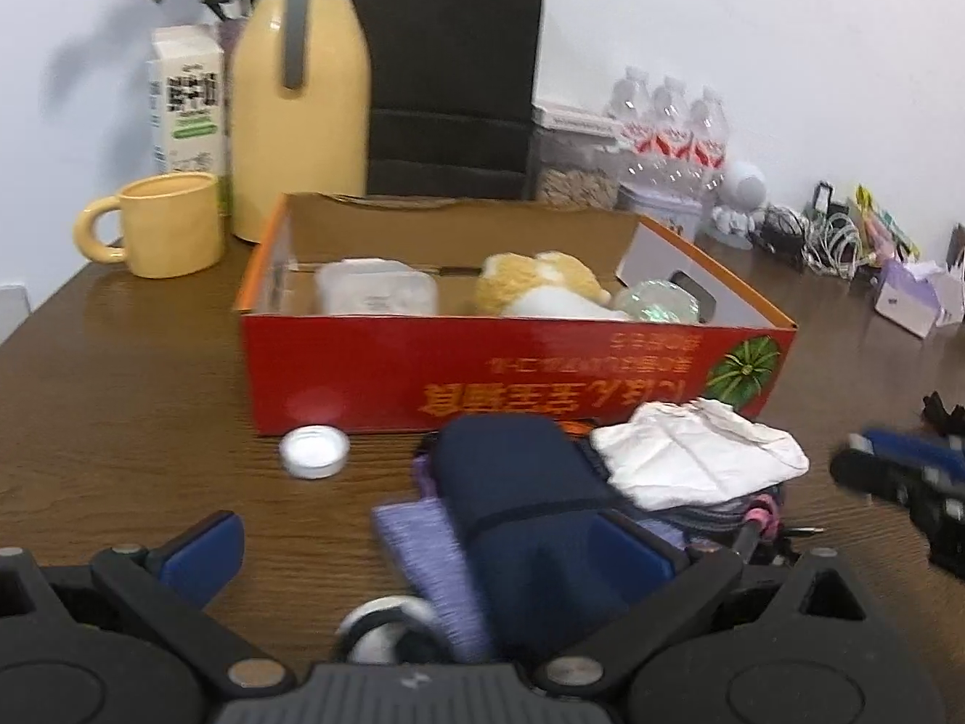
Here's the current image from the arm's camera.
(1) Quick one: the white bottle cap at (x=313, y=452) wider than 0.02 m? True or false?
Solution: true
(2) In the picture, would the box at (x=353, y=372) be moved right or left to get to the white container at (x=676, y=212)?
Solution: right
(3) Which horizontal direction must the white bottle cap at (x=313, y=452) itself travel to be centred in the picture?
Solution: right
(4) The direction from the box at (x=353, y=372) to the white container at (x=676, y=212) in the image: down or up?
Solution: up
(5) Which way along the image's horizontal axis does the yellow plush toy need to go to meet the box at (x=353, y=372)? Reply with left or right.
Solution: left
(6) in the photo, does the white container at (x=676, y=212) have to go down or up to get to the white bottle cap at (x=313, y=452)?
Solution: down
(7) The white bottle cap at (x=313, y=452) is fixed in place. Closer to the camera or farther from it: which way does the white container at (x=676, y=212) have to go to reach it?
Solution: closer
